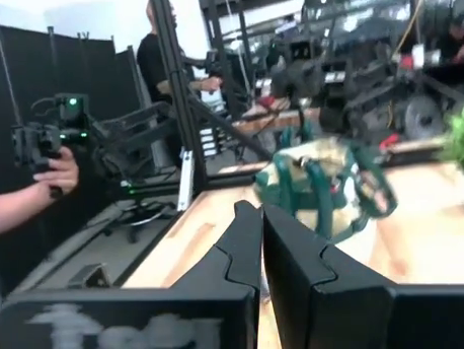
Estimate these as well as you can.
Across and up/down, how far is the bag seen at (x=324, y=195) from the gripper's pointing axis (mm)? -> It's 66 millimetres right and 68 millimetres down in the gripper's frame.
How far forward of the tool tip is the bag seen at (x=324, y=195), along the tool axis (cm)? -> Estimated 16.4 centimetres.
